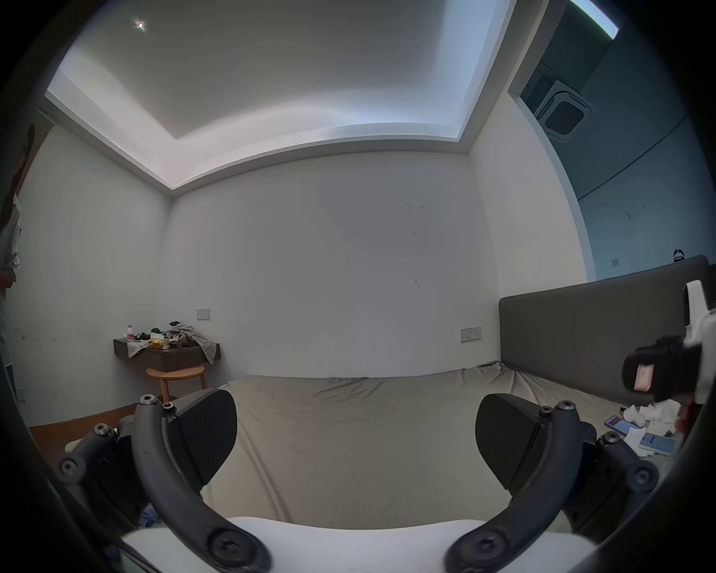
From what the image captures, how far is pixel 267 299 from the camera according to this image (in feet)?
5.048

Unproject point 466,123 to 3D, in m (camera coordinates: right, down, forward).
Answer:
(0.886, -1.343, 1.248)

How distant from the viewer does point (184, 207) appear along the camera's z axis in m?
1.726

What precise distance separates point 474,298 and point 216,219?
7.730 ft

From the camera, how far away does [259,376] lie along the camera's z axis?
4.699 feet

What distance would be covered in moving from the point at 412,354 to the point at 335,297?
679 mm

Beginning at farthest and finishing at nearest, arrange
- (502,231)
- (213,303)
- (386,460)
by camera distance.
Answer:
(213,303)
(502,231)
(386,460)

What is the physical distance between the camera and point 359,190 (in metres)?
1.609

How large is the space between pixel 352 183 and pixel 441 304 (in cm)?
118.8

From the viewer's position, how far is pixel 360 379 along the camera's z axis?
1385 mm

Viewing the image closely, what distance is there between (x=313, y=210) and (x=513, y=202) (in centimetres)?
151.2

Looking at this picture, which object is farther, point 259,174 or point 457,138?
point 259,174

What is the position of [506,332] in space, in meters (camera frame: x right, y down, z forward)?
(1.076, 0.324, 1.286)

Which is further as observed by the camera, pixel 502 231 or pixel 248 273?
pixel 248 273

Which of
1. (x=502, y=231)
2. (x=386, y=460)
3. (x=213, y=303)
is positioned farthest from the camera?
(x=213, y=303)

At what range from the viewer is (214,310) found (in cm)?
155.6

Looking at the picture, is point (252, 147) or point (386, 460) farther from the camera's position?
point (252, 147)

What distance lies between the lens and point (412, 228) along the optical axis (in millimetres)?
1546

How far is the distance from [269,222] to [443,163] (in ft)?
5.291

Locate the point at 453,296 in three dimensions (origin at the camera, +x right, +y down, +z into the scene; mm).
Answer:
(702, 67, 1465)

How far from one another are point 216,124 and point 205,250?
4.067 ft

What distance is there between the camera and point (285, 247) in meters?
1.581

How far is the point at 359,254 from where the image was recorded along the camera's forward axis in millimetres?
1541
